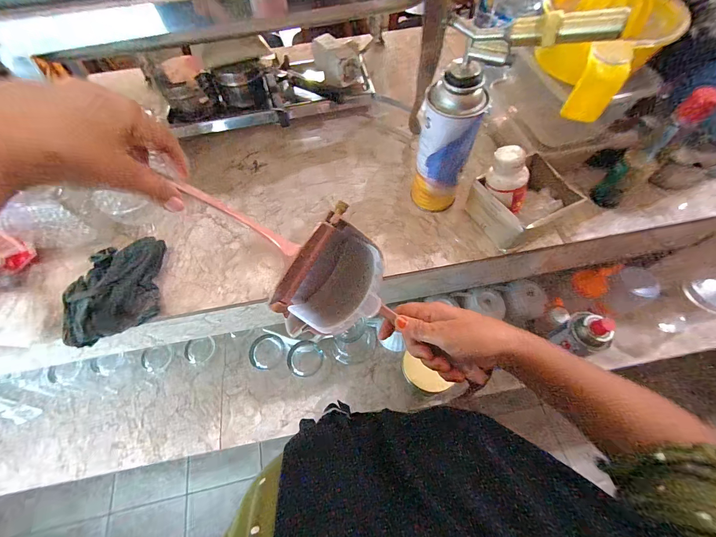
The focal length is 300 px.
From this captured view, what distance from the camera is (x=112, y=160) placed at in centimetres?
19.9

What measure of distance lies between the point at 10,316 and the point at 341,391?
1.658 feet

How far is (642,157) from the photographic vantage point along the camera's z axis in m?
0.38

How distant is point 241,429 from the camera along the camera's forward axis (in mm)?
593

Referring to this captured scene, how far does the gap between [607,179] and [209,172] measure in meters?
0.60

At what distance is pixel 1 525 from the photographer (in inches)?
38.16

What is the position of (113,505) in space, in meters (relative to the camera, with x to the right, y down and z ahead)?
(-0.965, 0.936, 1.204)

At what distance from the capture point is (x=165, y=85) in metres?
0.49

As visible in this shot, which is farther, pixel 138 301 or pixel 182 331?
pixel 182 331

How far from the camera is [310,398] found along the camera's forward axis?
61.6 centimetres

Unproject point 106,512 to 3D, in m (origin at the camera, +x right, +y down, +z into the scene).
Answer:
(-0.974, 0.945, 1.180)

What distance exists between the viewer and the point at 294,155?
515 mm

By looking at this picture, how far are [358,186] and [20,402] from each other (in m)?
0.79

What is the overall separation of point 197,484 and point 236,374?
3.130 feet

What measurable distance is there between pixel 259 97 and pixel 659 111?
576 millimetres

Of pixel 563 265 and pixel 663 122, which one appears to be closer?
pixel 663 122

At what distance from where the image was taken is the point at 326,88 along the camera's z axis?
1.866ft

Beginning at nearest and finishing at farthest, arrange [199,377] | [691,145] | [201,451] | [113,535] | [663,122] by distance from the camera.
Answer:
[663,122] < [691,145] < [201,451] < [199,377] < [113,535]

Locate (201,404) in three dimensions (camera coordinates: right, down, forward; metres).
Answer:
(-0.317, 0.275, 0.619)

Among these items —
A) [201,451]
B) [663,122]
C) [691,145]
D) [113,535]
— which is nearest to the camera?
[663,122]

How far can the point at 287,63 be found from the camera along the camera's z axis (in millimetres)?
558

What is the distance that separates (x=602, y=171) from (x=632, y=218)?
8.4 centimetres

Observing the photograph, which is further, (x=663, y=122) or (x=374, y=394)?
(x=374, y=394)
